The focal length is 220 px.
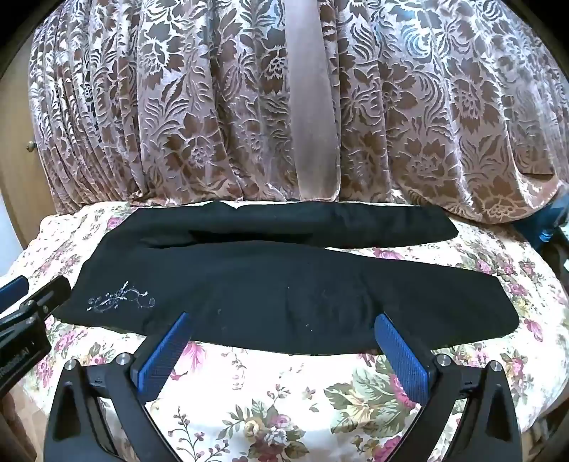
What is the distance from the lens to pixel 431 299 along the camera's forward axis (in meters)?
0.272

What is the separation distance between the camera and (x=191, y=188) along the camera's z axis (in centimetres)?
55.4

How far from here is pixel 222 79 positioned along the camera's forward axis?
0.377 m

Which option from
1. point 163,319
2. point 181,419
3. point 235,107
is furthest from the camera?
point 235,107

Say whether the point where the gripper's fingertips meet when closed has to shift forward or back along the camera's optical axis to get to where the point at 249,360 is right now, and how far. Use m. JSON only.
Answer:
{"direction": "forward", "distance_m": 0.086}

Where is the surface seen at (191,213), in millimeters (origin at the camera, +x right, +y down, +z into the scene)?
(-187, -70, 420)

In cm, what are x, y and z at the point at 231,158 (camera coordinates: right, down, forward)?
(-12.9, -22.1, 50.7)

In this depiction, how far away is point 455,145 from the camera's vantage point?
369 millimetres

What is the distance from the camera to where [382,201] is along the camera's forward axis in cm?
57.9

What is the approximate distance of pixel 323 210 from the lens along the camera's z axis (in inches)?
17.17

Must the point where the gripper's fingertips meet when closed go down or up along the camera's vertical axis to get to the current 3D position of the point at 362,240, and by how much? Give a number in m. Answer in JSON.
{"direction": "up", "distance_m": 0.049}

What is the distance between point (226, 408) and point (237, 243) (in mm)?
263

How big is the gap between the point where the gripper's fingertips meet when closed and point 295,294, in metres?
0.163

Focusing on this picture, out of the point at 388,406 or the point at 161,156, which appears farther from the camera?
the point at 161,156

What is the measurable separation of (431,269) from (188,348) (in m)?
0.395

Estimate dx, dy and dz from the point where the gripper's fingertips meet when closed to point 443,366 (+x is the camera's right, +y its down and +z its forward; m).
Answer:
(0.059, 0.009, -0.073)

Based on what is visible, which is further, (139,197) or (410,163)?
(139,197)

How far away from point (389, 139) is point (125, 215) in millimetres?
760

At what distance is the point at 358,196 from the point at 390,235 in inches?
8.18

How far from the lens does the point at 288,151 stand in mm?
529

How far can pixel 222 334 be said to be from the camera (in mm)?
237

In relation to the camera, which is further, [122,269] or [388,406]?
[122,269]

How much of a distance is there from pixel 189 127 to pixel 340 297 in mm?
491

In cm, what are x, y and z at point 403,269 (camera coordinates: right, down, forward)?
(19.9, 3.8, 32.3)

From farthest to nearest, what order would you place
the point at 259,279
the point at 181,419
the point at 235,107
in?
the point at 235,107, the point at 259,279, the point at 181,419

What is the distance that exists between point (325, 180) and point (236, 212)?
0.232 meters

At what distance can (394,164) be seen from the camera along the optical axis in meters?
0.517
